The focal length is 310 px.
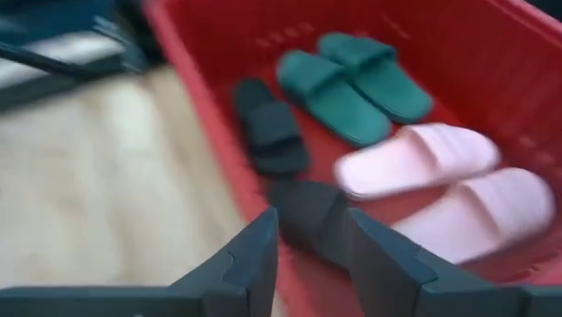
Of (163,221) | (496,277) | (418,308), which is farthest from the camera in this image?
(163,221)

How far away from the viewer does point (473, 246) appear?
0.41m

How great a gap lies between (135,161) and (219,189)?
163mm

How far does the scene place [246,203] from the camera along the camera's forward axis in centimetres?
27.6

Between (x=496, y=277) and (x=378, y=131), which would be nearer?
(x=496, y=277)

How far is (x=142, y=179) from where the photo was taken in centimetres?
52.1

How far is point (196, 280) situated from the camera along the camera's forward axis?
61 mm

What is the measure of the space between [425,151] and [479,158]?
0.08 metres

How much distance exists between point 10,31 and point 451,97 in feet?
3.25

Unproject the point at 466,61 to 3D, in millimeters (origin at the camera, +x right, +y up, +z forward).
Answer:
(324, 169, 534)

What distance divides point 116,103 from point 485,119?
69.0cm

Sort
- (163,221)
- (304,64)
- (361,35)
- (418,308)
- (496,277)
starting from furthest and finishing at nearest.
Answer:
1. (361,35)
2. (304,64)
3. (163,221)
4. (496,277)
5. (418,308)

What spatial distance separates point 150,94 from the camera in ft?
2.06

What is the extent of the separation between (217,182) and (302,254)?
0.605 feet

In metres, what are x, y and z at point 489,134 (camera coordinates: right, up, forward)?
(0.361, 0.042, 0.527)

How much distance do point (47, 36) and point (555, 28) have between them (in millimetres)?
968

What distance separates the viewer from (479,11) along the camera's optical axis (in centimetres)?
47.9

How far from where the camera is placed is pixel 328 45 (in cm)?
61.8

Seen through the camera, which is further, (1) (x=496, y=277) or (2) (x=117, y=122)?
(2) (x=117, y=122)

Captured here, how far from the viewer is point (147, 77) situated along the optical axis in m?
0.66

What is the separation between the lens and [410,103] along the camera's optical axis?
0.55 m

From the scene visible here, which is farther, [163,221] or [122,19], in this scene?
[122,19]

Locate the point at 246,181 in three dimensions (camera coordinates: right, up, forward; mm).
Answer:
(-32, -22, 288)
